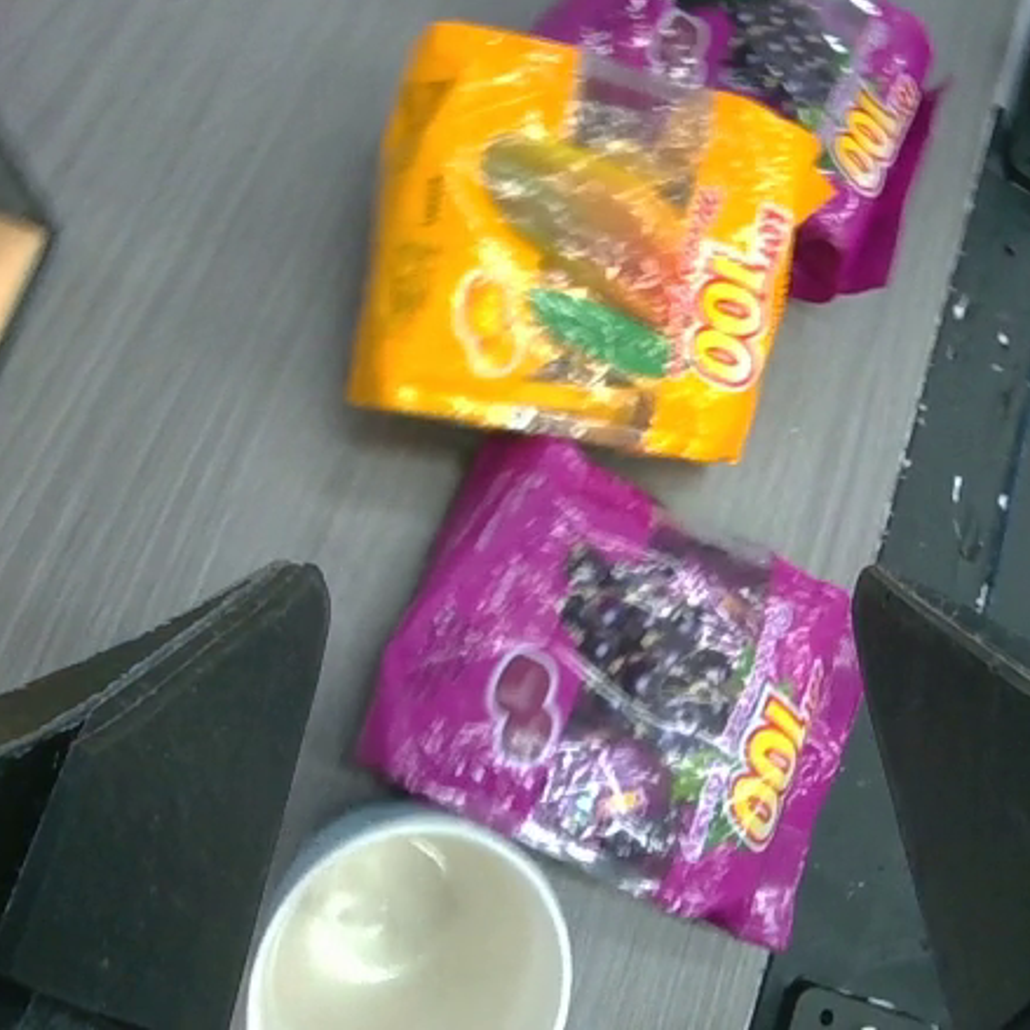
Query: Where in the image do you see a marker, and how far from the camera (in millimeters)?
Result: This image doesn't seem to have a marker in it.
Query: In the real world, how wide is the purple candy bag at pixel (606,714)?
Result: 116 mm
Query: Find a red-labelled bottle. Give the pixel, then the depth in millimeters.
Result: I don't see the red-labelled bottle anywhere in the frame.
